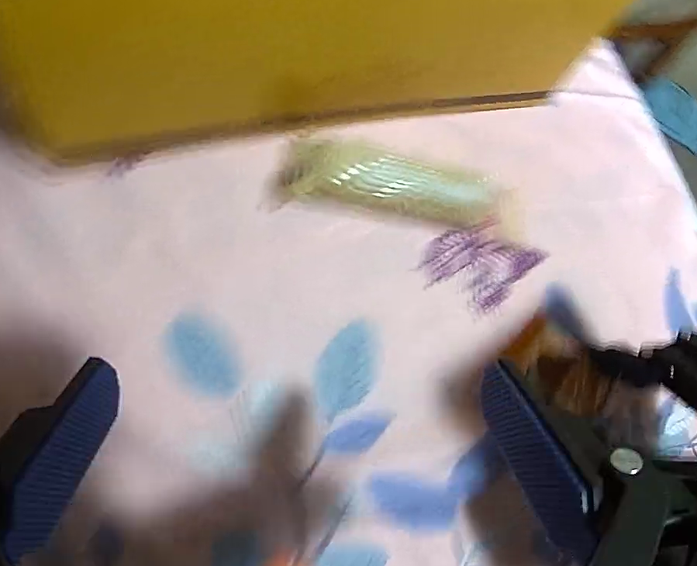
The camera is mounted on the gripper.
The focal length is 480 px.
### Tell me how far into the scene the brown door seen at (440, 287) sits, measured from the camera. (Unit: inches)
I can't see the brown door here.

